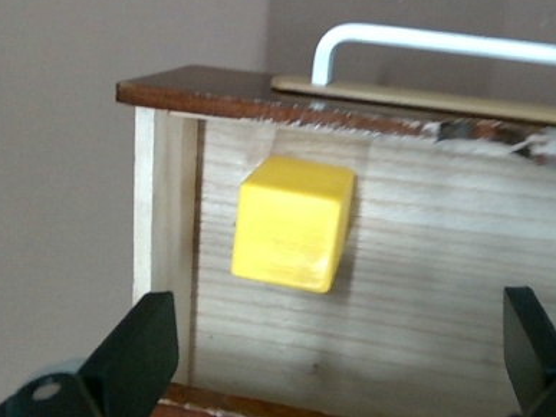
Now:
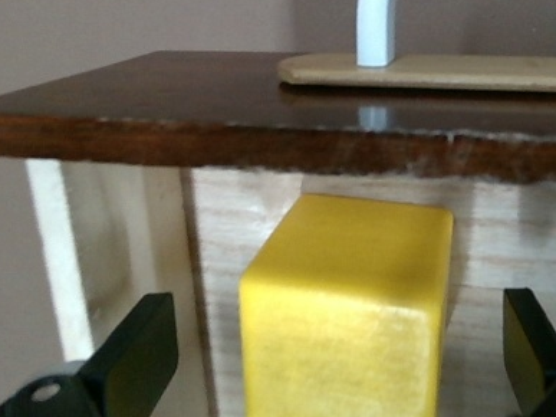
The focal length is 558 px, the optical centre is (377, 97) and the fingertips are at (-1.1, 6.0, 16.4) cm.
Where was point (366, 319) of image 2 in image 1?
[303, 206]
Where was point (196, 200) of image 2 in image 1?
[204, 155]
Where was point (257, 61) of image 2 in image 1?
[256, 76]
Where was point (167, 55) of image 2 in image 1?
[200, 67]
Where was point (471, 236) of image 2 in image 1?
[364, 186]
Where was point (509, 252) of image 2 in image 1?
[384, 197]
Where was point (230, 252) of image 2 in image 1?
[221, 188]
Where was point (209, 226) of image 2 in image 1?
[210, 172]
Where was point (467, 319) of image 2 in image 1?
[358, 237]
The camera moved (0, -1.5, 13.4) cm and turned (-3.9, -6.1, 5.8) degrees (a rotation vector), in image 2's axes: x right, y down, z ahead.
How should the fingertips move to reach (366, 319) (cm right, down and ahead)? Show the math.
In image 1: (303, 206)
Lens distortion: small
Corrected for the turn = (303, 206) rotated by (3.9, 6.1, -5.8) degrees = (372, 170)
Parallax in y = 170 - 319 = -149 px
Pixels from centre = 170 - 97 = 73 px
Depth = (focal length * move down - pixels from centre * move ahead) / parallax = (558 * (-1.5) - 73 * 13.4) / (-149) = (-837 - 978.2) / (-149) = -1815.2 / (-149) = 12.2 cm
Right of the camera = (x - centre x) * depth / focal length = (366 - 377) * 12.2 / 558 = -0.2 cm
Down from the camera = (y - centre y) * depth / focal length = (319 - 97) * 12.2 / 558 = 4.9 cm
From the fingertips = (right, down, depth) - fingertips = (-0.2, 4.9, 12.2) - (-1.1, 6.0, 16.4) = (0.9, -1.1, -4.2) cm
If I closed now, would that point be between the fingertips? maybe
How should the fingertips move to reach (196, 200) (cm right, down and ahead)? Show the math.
In image 1: (204, 155)
Lens distortion: small
Corrected for the turn = (204, 155) rotated by (3.9, 6.1, -5.8) degrees = (273, 130)
Parallax in x = 273 - 196 = 77 px
Pixels from centre = 273 - 377 = -104 px
Depth = (focal length * move right - pixels from centre * move ahead) / parallax = (558 * 0 - (-104) * 13.4) / 77 = (0 - (-1393.6)) / 77 = 1393.6 / 77 = 18.1 cm
Right of the camera = (x - centre x) * depth / focal length = (196 - 377) * 18.1 / 558 = -5.9 cm
Down from the camera = (y - centre y) * depth / focal length = (200 - 97) * 18.1 / 558 = 3.3 cm
From the fingertips = (right, down, depth) - fingertips = (-5.9, 3.3, 18.1) - (-1.1, 6.0, 16.4) = (-4.8, -2.7, 1.7) cm
If I closed now, would that point be between the fingertips? no
